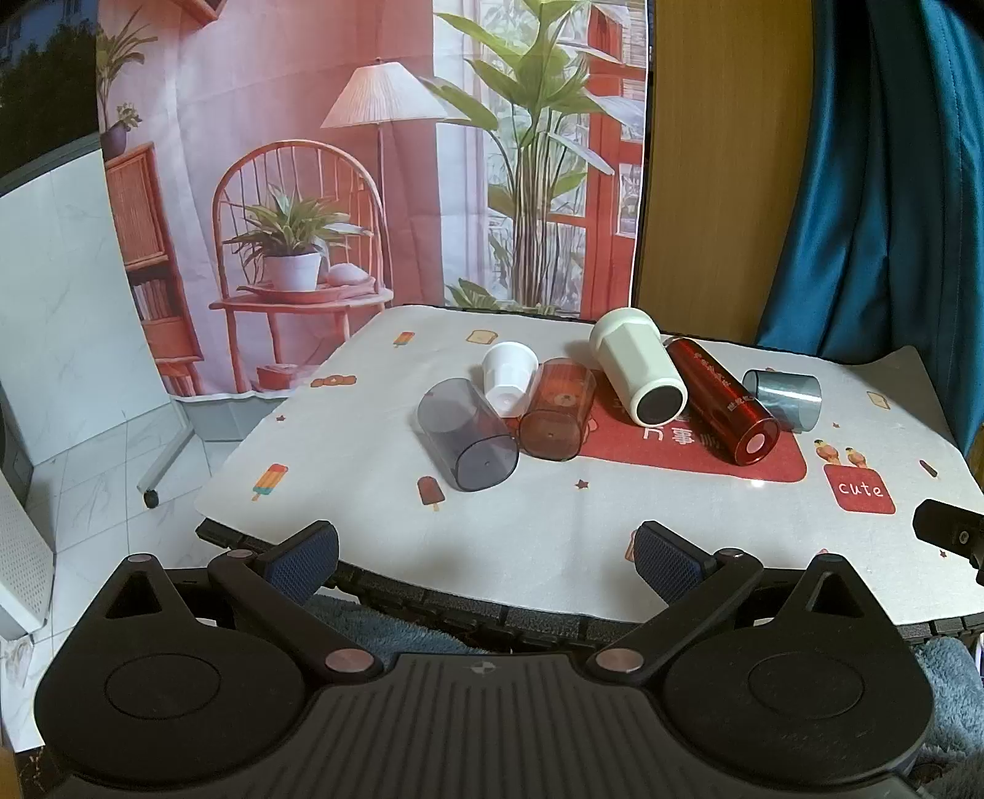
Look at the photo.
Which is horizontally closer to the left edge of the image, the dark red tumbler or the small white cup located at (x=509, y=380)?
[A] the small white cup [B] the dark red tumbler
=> [A]
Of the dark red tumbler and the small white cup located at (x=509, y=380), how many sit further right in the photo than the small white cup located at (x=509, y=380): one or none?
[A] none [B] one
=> [B]
